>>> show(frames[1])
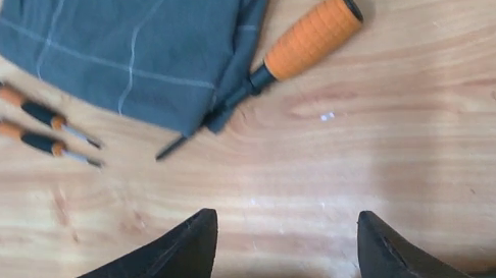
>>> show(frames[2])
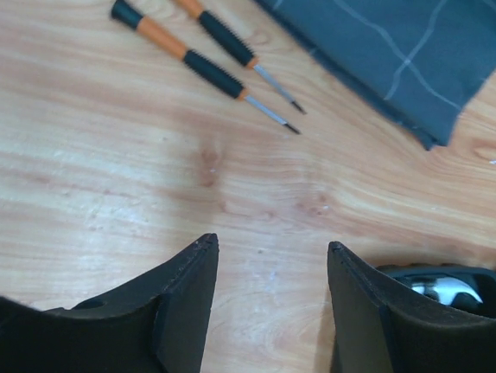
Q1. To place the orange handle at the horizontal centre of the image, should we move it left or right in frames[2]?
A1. right

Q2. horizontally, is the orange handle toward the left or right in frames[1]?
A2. right

